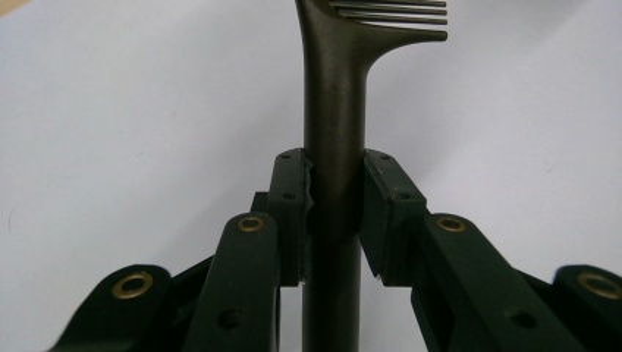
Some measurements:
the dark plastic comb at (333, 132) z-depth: 88mm
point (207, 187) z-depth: 172mm
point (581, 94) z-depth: 187mm
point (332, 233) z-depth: 95mm
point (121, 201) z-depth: 169mm
